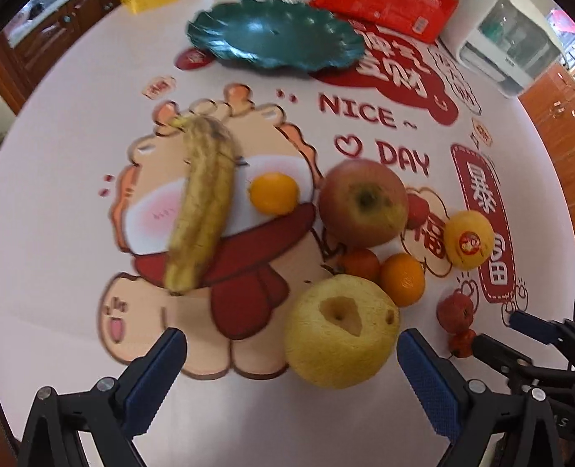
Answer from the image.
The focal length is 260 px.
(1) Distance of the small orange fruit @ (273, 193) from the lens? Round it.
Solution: 0.18 metres.
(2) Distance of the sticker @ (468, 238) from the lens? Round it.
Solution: 0.18 metres.
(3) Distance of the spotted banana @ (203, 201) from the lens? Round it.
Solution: 0.16 metres.
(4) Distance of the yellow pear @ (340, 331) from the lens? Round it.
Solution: 0.13 metres.
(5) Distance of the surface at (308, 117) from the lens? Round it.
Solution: 0.24 metres.
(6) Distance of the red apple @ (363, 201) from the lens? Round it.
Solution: 0.16 metres.
